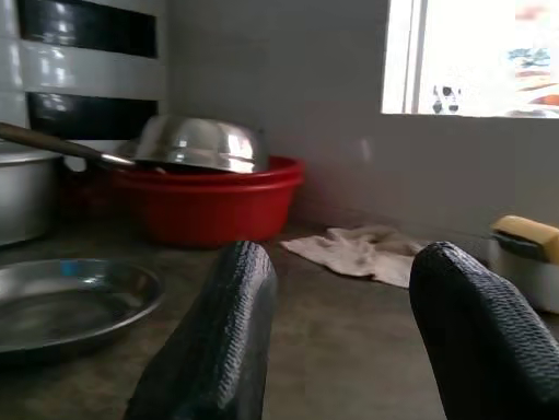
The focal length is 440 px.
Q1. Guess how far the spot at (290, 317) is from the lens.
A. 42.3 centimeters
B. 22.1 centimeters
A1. A. 42.3 centimeters

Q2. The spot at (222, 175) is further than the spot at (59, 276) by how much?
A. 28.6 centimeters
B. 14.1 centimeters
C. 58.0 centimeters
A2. B. 14.1 centimeters

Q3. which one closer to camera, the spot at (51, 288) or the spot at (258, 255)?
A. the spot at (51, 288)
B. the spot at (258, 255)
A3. B. the spot at (258, 255)

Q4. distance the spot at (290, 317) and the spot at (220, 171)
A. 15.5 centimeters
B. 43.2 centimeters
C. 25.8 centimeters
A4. C. 25.8 centimeters

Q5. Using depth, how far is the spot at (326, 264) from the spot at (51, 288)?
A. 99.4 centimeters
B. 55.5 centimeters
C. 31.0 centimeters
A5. C. 31.0 centimeters

